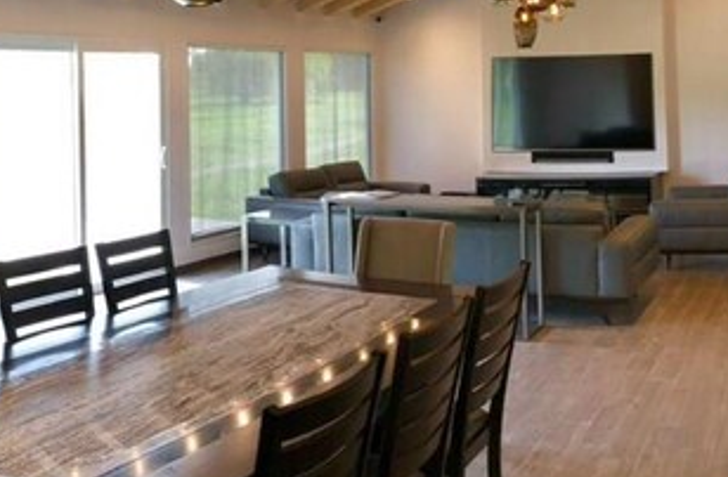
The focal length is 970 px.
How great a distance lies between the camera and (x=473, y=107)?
457 inches

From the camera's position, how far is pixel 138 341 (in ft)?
10.8

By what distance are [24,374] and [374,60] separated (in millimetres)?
9643

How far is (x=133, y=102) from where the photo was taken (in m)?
8.76

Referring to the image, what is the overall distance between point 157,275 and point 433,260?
1.15 metres

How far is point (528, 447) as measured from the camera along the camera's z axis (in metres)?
4.37

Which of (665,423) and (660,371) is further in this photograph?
(660,371)

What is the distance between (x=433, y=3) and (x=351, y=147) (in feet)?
6.69

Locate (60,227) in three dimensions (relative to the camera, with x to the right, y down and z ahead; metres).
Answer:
(-2.42, -0.10, 8.27)

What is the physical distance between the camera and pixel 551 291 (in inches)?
255

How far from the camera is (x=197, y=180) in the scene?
9.48 meters

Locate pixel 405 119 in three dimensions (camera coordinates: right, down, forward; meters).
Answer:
(0.52, -1.50, 12.17)

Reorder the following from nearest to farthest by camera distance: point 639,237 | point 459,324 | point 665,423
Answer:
point 459,324, point 665,423, point 639,237

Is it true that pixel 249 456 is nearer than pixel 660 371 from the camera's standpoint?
Yes

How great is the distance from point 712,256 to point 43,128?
586 cm

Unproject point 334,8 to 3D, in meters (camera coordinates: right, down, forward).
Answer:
(-0.33, -2.63, 11.08)

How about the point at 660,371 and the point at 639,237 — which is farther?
the point at 639,237

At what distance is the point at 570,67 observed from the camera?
10618 millimetres

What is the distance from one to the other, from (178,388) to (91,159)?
6.04 m

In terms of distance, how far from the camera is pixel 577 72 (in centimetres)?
1060

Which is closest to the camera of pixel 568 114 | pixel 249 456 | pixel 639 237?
pixel 249 456

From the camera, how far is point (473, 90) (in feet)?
38.0

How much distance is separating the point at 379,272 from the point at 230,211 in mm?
5739
